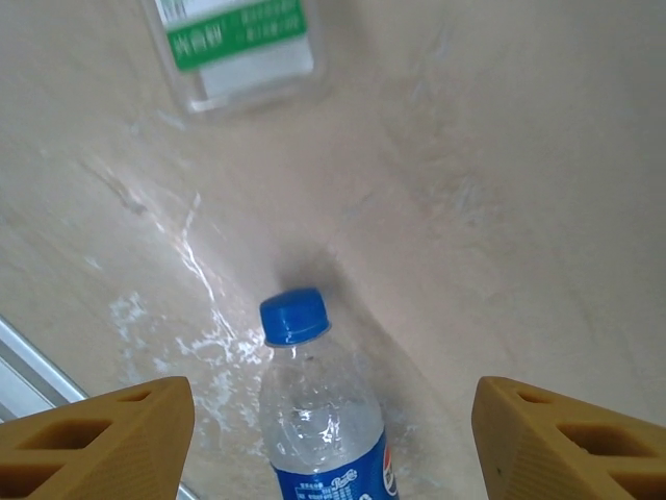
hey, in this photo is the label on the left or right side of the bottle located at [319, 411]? left
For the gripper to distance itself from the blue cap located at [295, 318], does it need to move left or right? right
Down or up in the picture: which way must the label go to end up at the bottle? down
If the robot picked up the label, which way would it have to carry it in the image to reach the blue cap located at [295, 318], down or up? down
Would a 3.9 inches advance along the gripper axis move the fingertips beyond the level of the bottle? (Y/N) Y.
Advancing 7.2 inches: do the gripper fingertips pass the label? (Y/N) Y.
